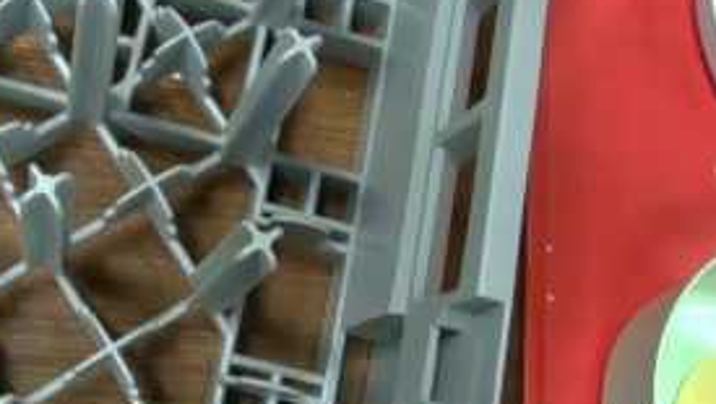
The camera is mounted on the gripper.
<question>How long would a straight line from the point at (1, 136) to the point at (462, 63) be in inches? A rough figure will do.</question>
<answer>About 6 inches apart.</answer>
<question>Based on this photo, what's the distance between the point at (308, 384) and the point at (475, 272) in inches? A rough figure will do.</question>
<answer>That's roughly 4 inches.</answer>
<question>what is distance of the point at (308, 384) to the camera
Measure in inches. A rough figure will do.</question>
<answer>It's about 11 inches away.</answer>
<question>Out of the point at (602, 353) and the point at (1, 136), which one is the farther away?</question>
<answer>The point at (602, 353), by depth.</answer>
<question>What's the range from the camera to the point at (475, 272) in inches? A rough figure will do.</question>
<answer>Its depth is about 8 inches.</answer>
<question>how far away is the point at (423, 308) from the camera in this shot
Measure in inches. A rough figure will do.</question>
<answer>Approximately 9 inches.</answer>
<question>Give the depth of the point at (462, 63) relative to the camera. Measure in inches. A rough figure will do.</question>
<answer>Somewhere near 10 inches.</answer>
<question>Tell me if the point at (553, 134) is beyond 30 inches from the camera. (yes/no)</question>
<answer>no</answer>
